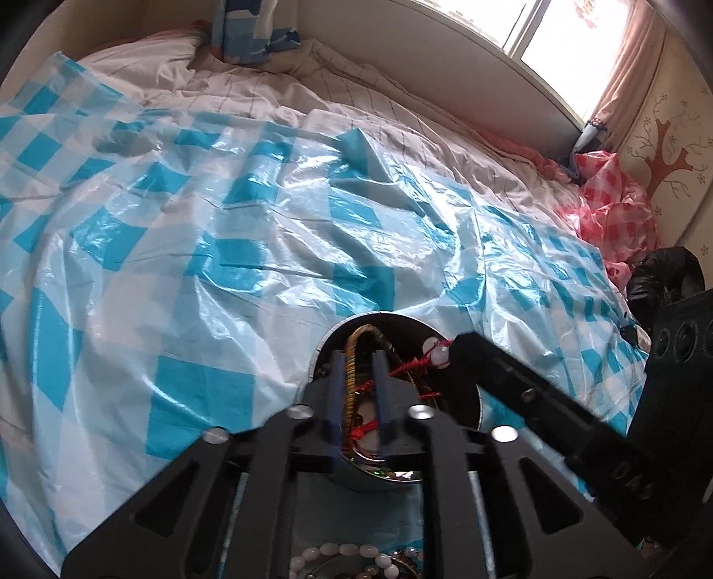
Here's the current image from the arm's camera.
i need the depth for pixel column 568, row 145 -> 0.893 m.
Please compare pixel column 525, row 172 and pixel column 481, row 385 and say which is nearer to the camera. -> Pixel column 481, row 385.
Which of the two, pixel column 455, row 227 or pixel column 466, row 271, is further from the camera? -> Pixel column 455, row 227.
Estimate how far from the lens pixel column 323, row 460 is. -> 0.062 m.
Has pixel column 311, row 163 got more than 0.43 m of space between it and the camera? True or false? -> False.
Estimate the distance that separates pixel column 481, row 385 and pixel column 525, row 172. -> 1.061 m.
